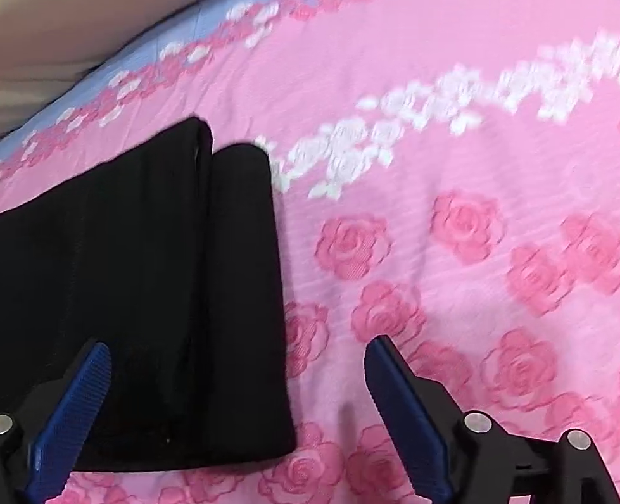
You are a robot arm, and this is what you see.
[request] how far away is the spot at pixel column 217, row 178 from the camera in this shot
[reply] About 193 mm.
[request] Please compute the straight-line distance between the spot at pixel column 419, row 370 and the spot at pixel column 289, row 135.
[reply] About 172 mm.
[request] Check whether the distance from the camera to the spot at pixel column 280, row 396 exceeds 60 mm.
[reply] Yes.
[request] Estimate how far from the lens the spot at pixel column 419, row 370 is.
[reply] About 145 mm.
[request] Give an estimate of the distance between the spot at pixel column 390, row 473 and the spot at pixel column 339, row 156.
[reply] About 168 mm.
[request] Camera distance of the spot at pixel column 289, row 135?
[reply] About 252 mm.
